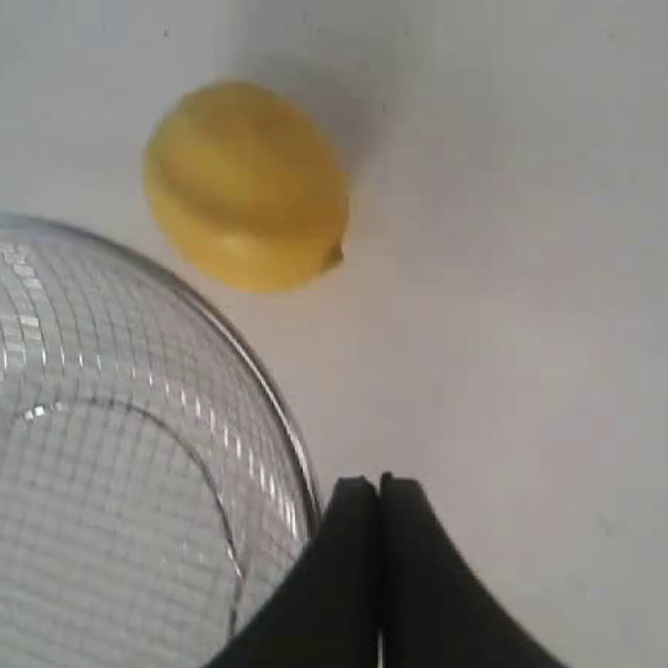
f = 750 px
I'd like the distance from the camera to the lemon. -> 20.6 cm
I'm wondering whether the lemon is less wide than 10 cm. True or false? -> true
